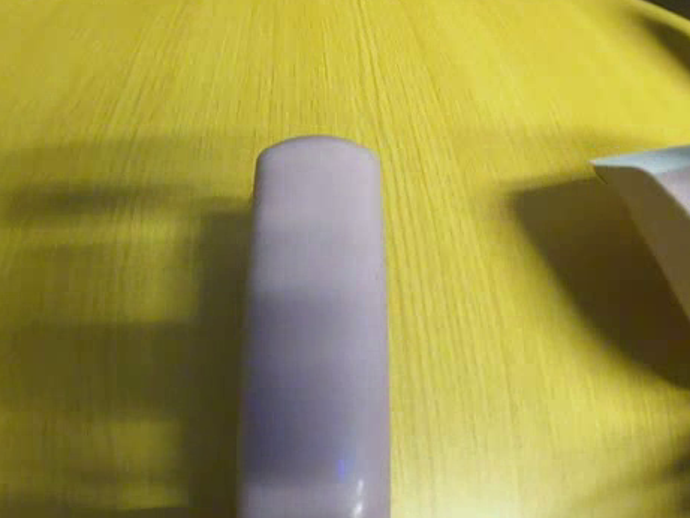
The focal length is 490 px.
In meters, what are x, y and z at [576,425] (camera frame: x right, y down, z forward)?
(0.109, 0.083, 0.190)

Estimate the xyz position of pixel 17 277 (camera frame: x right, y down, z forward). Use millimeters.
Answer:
(-152, 5, 185)

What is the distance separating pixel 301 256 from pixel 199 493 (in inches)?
4.54

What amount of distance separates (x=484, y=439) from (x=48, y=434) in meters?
0.18

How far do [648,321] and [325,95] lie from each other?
22.8 cm

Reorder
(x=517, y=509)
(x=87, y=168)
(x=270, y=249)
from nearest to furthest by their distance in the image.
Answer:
(x=270, y=249) → (x=517, y=509) → (x=87, y=168)

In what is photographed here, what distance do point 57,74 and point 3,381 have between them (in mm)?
218

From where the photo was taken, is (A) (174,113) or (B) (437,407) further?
(A) (174,113)

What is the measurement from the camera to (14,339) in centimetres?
17.2

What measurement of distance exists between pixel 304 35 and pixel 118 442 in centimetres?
28.8

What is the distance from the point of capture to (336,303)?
11.7cm

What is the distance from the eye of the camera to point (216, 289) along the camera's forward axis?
0.642 ft

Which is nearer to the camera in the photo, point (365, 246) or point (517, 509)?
point (365, 246)

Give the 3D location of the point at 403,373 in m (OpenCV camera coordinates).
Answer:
(0.025, 0.053, 0.191)

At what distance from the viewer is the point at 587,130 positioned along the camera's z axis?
28.3 centimetres

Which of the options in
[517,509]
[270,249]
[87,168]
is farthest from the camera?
[87,168]

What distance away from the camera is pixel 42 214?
202 millimetres

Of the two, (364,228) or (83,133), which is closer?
(364,228)

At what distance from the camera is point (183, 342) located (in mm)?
183

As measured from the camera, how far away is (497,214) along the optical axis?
237mm

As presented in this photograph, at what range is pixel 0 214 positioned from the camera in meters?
0.20

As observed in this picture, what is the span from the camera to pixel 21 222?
0.20 meters

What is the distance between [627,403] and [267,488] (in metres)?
0.19
